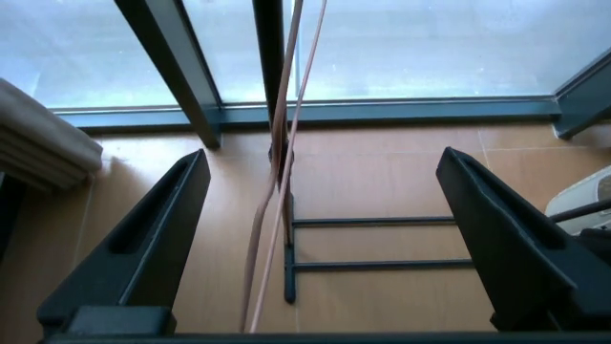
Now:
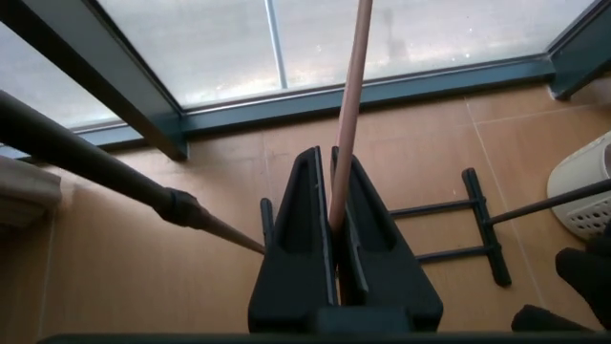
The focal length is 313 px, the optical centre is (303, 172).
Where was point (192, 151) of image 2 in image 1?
[225, 141]
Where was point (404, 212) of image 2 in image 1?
[416, 220]
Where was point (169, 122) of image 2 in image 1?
[211, 113]
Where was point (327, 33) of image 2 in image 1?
[365, 53]
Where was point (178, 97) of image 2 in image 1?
[220, 92]
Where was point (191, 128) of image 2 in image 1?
[228, 121]
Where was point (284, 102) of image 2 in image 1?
[312, 109]
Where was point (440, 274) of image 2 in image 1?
[440, 280]
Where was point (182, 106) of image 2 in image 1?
[222, 100]
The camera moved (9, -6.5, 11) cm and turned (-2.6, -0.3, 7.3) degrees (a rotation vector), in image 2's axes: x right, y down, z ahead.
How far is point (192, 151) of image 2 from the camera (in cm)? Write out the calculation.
Same point in image 1: (225, 141)
Lens distortion: small
Without the rotation = (225, 141) rotated by (2.6, 0.3, -7.3) degrees = (222, 137)
Shift in x = 222 - 192 = 30 px
Pixels from centre = 222 - 303 = -81 px
Depth = (focal length * move right - pixels from centre * move ahead) / shift = (313 * 9 - (-81) * 11) / 30 = (2817 - (-891)) / 30 = 3708 / 30 = 123.6 cm
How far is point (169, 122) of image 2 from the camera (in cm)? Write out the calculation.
Same point in image 1: (211, 113)
Lens distortion: small
Without the rotation = (211, 113) rotated by (2.6, 0.3, -7.3) degrees = (204, 111)
Shift in x = 204 - 169 = 35 px
Pixels from centre = 204 - 303 = -99 px
Depth = (focal length * move right - pixels from centre * move ahead) / shift = (313 * 9 - (-99) * 11) / 35 = (2817 - (-1089)) / 35 = 3906 / 35 = 111.6 cm
